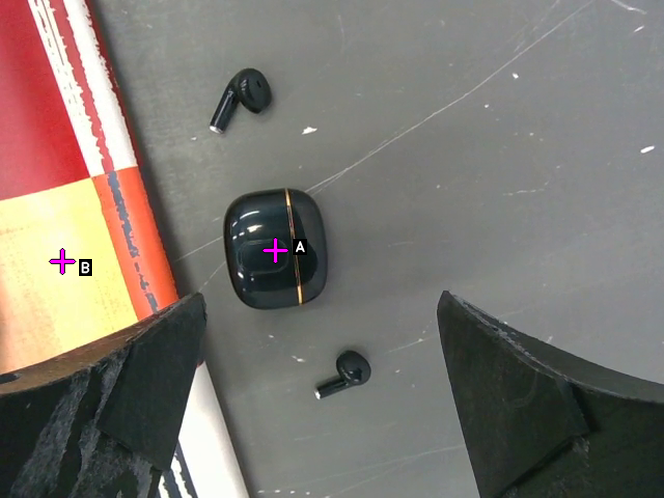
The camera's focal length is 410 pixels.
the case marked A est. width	4.3 cm.
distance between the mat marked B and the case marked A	9.4 cm.
